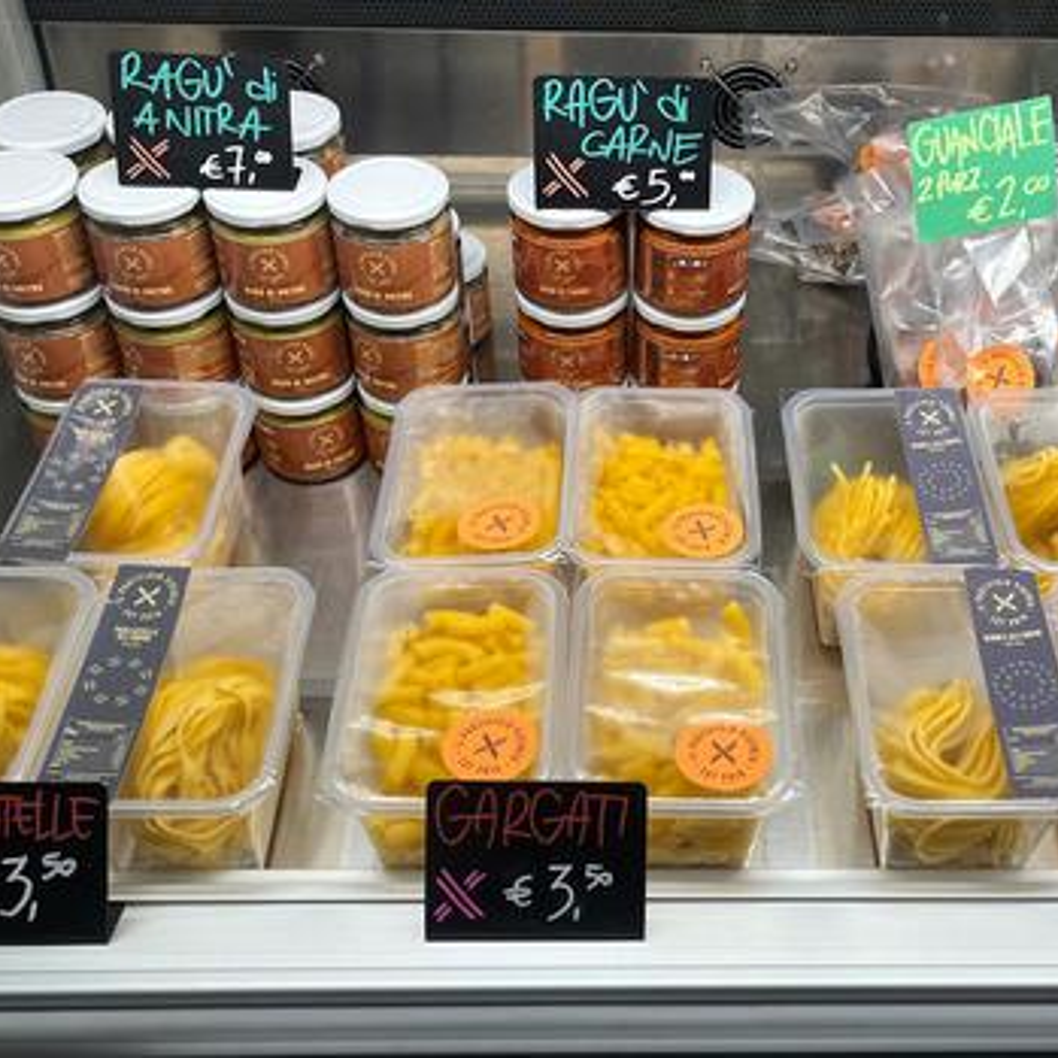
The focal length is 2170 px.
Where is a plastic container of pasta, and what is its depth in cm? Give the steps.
Pixel: (213, 716)
Edge pixels: (171, 868), (268, 568)
Apparent size = sqrt((268 - 171)^2 + (868 - 568)^2) = 315 px
Real size: about 14.9 cm
Distance from the camera = focal length * real size / apparent size = 2170 * 14.9 / 315 = 102.6 cm
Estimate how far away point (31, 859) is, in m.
0.946
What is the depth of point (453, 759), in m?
1.007
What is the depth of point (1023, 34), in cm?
133.8
